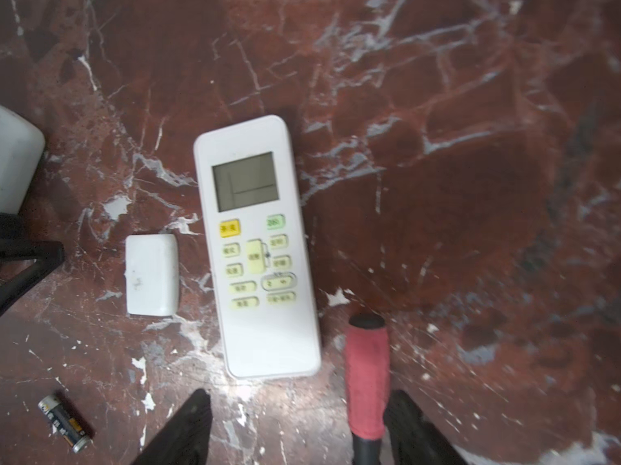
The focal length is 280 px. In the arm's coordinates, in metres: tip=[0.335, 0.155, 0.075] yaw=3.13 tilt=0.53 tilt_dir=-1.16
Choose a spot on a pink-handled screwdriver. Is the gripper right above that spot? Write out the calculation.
Pink-handled screwdriver: pixel (367, 380)
Going straight down, the gripper lands at: (314, 349)
Gap right in the picture ≈ 0.027 m
Gap up in the picture ≈ -0.013 m
Picture right, in the arm's axes = (cos(yaw), sin(yaw)) = (cos(3.13), sin(3.13)) = (-1.000, 0.012)
Picture up, in the arm's axes = (-sin(yaw), cos(yaw)) = (-0.012, -1.000)
Move = gap right * picture right + gap up * picture up = 0.027 * (-1.000, 0.012) + (-0.013) * (-0.012, -1.000) = (-0.027, 0.013) m
Goal = tip + move = (0.335, 0.155) + (-0.027, 0.013) = (0.308, 0.168) m
Distance to move = sqrt((-0.027)^2 + 0.013^2) = 0.030 m
Lined up (within 0.02 m)? 0.030 >= 0.02, so no
